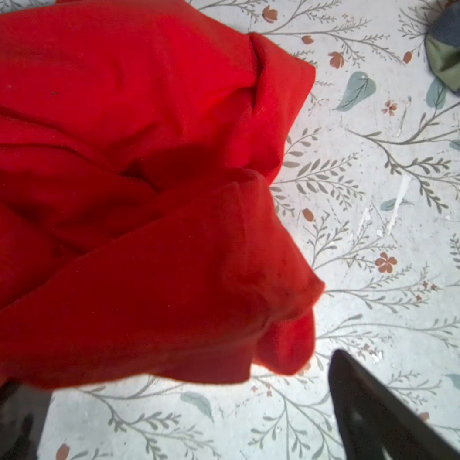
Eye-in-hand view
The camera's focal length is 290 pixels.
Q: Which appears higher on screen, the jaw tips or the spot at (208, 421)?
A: The jaw tips
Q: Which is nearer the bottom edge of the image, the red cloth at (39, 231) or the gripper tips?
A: The gripper tips
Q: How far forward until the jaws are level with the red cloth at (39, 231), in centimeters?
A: Around 8.1 centimeters
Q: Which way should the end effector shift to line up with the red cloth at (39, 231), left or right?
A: Left
